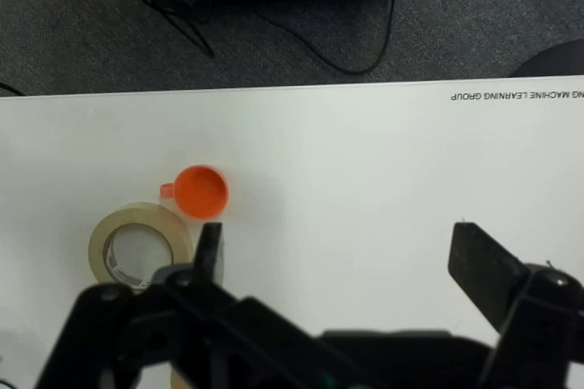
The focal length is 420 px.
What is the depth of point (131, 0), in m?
1.181
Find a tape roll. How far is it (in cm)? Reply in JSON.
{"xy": [145, 214], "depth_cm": 46.2}
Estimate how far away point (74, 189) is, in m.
0.488
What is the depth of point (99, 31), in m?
1.207
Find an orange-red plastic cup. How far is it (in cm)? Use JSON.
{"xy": [198, 188], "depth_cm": 46.1}
